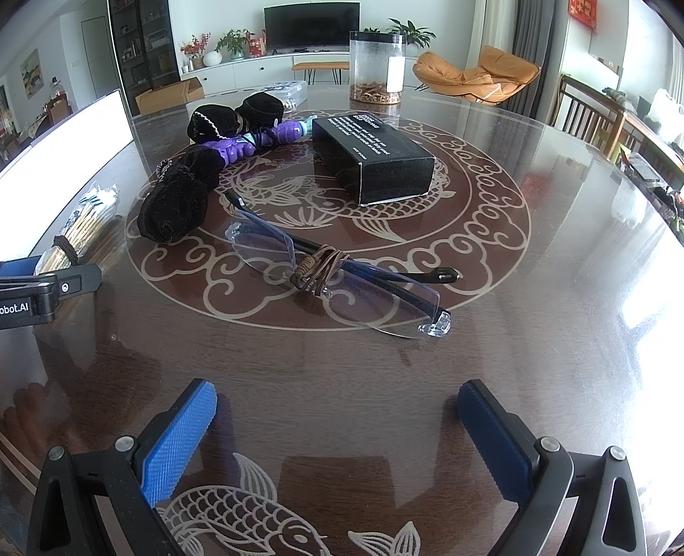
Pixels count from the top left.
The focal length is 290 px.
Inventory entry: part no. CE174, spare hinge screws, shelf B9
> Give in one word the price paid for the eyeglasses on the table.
Unknown
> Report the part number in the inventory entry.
CE174
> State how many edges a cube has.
12 edges
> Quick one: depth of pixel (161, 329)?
12.7 cm
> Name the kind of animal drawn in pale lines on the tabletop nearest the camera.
a fish
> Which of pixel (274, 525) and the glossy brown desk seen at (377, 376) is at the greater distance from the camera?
The glossy brown desk seen at (377, 376)
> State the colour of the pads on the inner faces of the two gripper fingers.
blue
